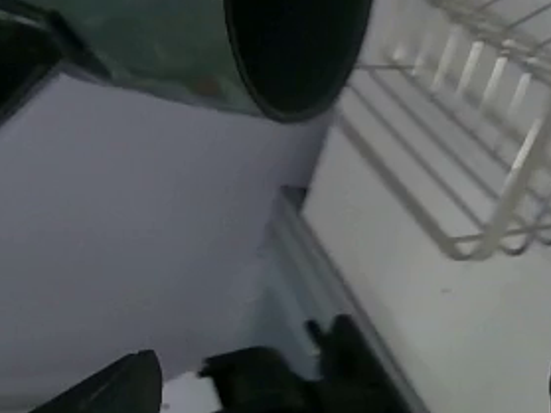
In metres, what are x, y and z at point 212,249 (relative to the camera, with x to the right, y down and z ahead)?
(-0.069, 0.049, 0.880)

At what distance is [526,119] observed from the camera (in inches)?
20.31

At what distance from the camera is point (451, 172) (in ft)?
1.936

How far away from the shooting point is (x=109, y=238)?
32.69 inches

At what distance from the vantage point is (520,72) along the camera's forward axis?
20.70 inches

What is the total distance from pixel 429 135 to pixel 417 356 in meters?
0.178

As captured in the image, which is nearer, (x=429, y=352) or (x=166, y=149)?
(x=429, y=352)

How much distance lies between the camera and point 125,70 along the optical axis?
0.226 m

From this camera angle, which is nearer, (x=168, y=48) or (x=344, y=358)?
(x=168, y=48)

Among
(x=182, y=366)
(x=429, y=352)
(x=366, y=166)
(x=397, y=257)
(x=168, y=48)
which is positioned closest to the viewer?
(x=168, y=48)

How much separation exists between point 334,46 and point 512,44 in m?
0.330

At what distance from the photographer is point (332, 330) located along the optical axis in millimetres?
712

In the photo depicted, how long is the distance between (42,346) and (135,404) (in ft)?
2.635

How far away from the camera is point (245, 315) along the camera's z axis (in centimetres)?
93.7

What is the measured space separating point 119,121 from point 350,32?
0.549 metres

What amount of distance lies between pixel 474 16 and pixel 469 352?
24.9 cm

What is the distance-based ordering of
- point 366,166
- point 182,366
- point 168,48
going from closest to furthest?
point 168,48 < point 366,166 < point 182,366

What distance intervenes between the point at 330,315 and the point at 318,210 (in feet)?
0.372

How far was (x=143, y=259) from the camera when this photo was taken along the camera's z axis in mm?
860

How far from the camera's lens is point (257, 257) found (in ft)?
2.977

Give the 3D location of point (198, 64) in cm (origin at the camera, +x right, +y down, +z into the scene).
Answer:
(-2.0, -3.7, 20.8)

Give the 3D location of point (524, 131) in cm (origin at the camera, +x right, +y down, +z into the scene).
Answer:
(17.0, -5.1, 51.7)

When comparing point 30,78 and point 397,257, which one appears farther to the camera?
point 397,257
